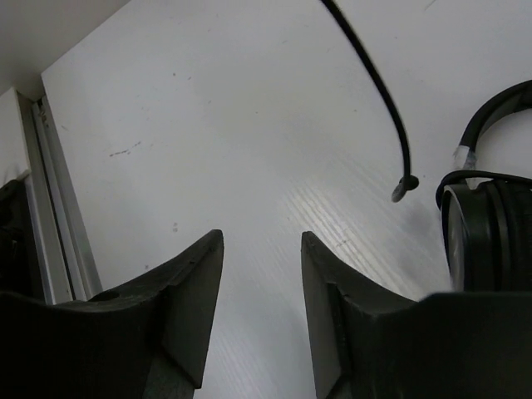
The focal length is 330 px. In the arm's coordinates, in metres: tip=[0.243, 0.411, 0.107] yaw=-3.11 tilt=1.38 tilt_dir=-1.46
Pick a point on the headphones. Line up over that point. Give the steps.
Headphones: pixel (486, 219)
Going straight down, the gripper lands at: (310, 282)
Error right in the image ≈ 0.096 m
Error up in the image ≈ 0.006 m
Image right, in the arm's axes = (cos(yaw), sin(yaw)) = (cos(-3.11), sin(-3.11)) = (-1.000, -0.032)
Image up, in the arm's axes = (-sin(yaw), cos(yaw)) = (0.032, -1.000)
Move = error right × image right + error up × image up = 0.096 × (-1.000, -0.032) + 0.006 × (0.032, -1.000) = (-0.096, -0.009) m
Goal = tip + move = (0.243, 0.411) + (-0.096, -0.009) = (0.147, 0.402) m
Distance to move = √((-0.096)² + (-0.009)²) = 0.096 m
Lined up to begin with (within 0.02 m)? 0.096 ≥ 0.02, so no
